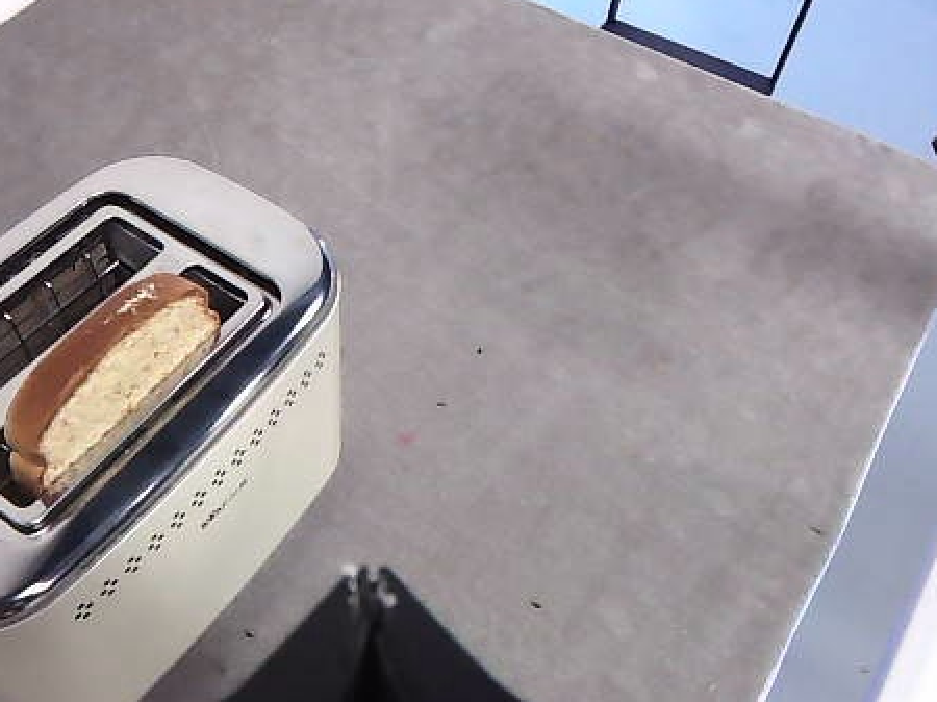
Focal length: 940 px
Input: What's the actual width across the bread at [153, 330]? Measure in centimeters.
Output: approx. 4.6 centimeters
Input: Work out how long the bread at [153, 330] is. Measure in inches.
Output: approx. 4.2 inches
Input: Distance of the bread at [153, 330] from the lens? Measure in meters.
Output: approx. 0.388 meters
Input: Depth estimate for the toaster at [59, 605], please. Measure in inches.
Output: approx. 14.8 inches
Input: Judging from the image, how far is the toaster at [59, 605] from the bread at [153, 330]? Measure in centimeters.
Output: approx. 11.6 centimeters
